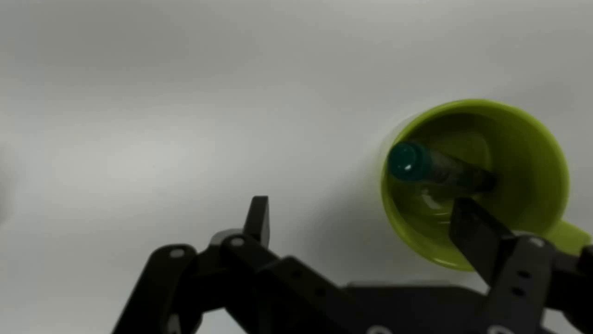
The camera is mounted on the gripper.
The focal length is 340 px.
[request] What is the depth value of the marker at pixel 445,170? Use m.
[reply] About 0.174 meters from the camera.
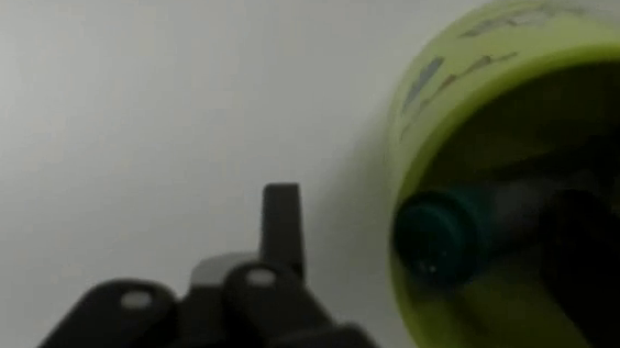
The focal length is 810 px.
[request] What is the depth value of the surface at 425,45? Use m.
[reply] About 0.240 meters from the camera.
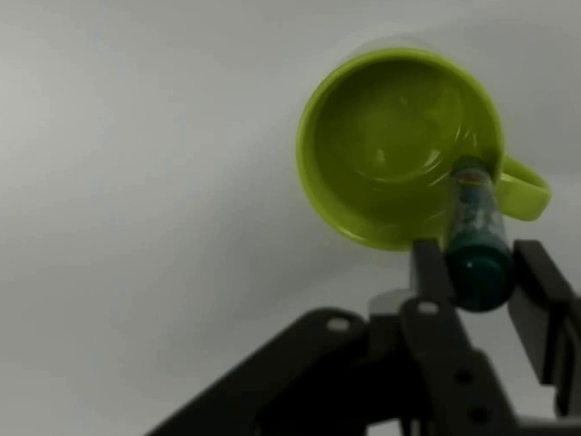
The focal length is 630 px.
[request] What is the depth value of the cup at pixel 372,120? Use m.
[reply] About 0.312 meters from the camera.
